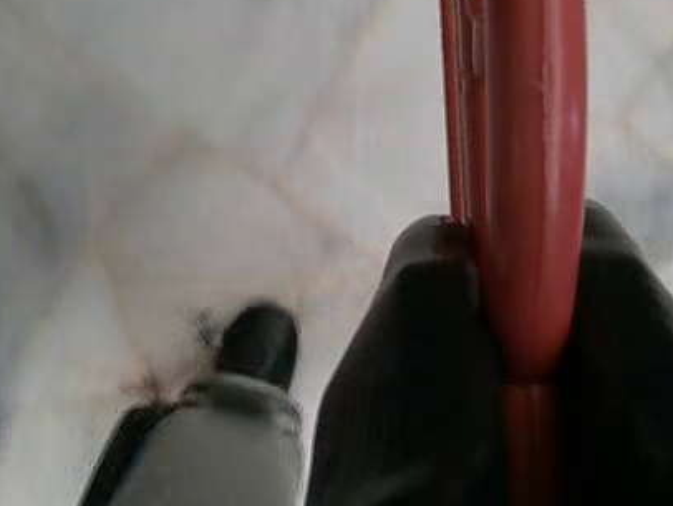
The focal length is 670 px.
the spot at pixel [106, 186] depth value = 0.63m
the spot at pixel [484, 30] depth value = 0.06m
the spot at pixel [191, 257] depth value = 0.63m
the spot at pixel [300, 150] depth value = 0.64m
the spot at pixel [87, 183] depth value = 0.63m
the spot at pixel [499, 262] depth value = 0.06m
